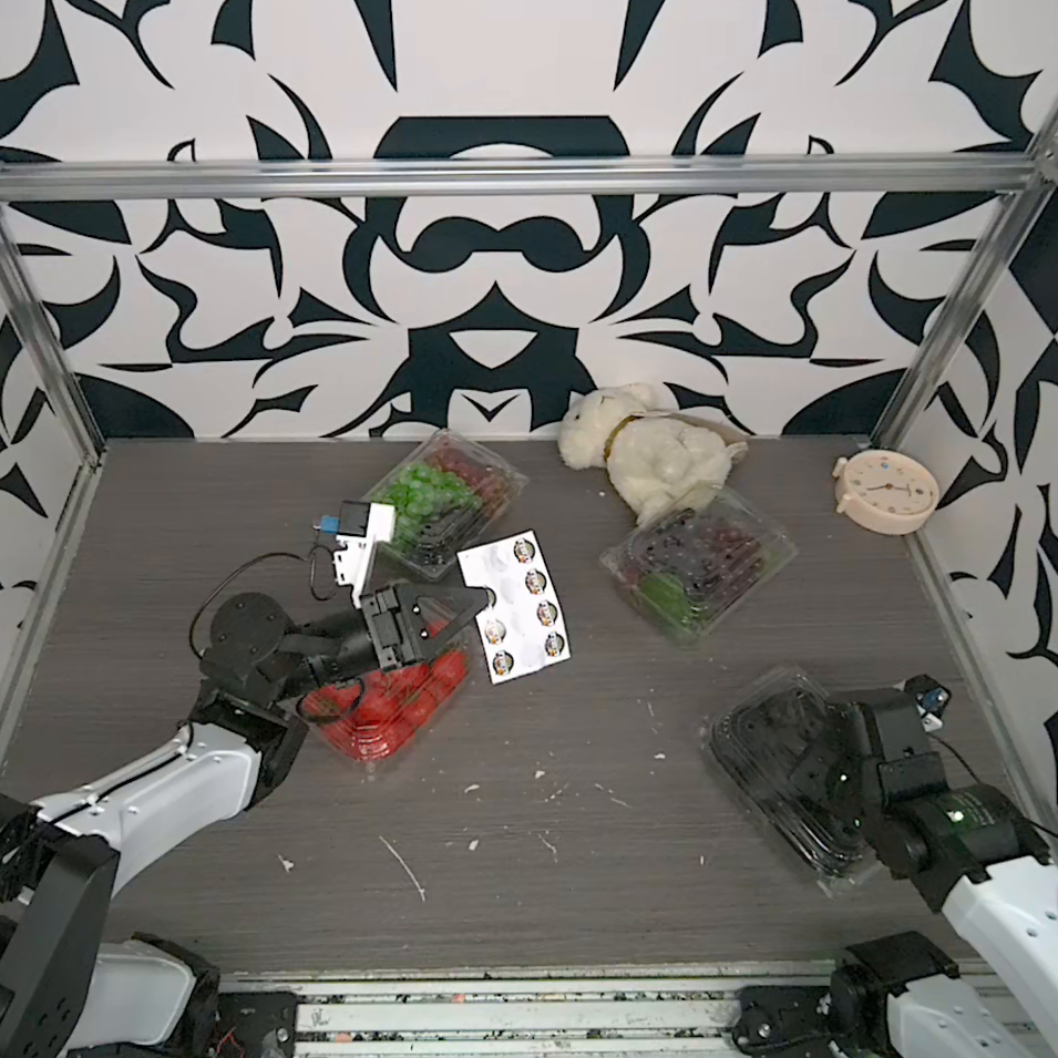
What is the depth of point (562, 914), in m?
0.827
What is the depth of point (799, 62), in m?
0.869
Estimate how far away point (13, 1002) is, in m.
0.423
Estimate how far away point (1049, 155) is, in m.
0.911
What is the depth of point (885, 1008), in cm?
64.4
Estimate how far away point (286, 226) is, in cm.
101.6
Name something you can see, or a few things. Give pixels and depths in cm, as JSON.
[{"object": "cream plush toy", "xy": [663, 455], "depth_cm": 106.3}]
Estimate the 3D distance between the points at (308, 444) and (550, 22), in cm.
64.1
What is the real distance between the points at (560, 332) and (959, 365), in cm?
53.0
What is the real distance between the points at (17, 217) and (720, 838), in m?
1.057
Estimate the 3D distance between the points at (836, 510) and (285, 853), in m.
0.832
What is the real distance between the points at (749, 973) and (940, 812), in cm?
34.4
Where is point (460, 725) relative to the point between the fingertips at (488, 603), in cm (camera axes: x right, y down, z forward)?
-2.2, 16.0, 23.9
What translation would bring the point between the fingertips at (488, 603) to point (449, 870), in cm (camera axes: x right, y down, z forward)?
-3.4, 28.5, 14.3
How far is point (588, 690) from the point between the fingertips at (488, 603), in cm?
32.2
